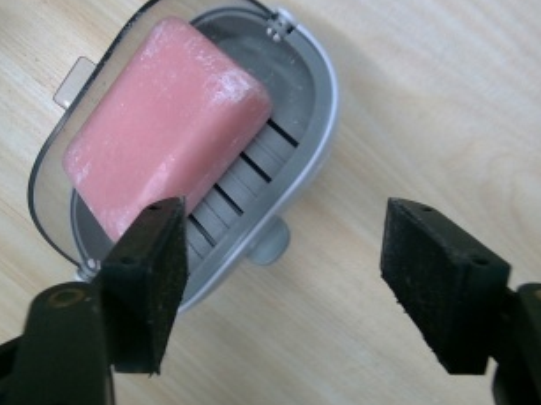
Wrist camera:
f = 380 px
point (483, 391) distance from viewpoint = 20.6 centimetres
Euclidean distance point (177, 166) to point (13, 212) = 12.3 centimetres
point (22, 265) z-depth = 20.8 centimetres
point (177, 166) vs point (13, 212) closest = point (177, 166)
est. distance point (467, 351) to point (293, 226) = 12.4 centimetres
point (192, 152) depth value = 14.0 centimetres
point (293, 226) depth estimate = 19.6 centimetres
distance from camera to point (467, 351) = 7.5 centimetres
